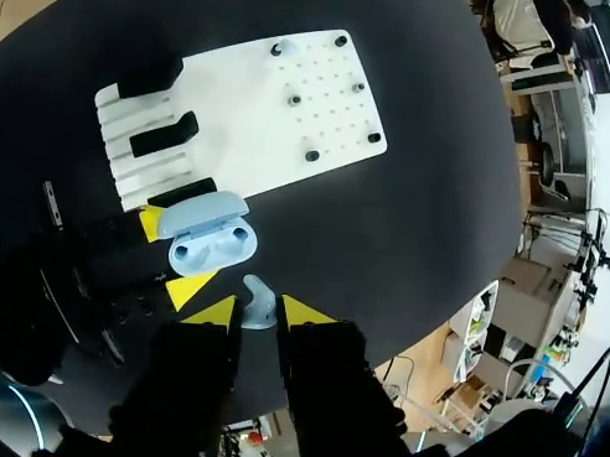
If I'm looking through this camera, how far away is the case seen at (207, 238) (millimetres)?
about 132 millimetres

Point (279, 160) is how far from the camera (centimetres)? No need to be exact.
about 25 centimetres

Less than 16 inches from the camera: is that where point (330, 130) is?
yep

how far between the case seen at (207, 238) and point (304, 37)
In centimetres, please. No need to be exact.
about 24 centimetres

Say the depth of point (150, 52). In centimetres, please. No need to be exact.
about 19 centimetres

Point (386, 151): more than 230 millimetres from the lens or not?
yep

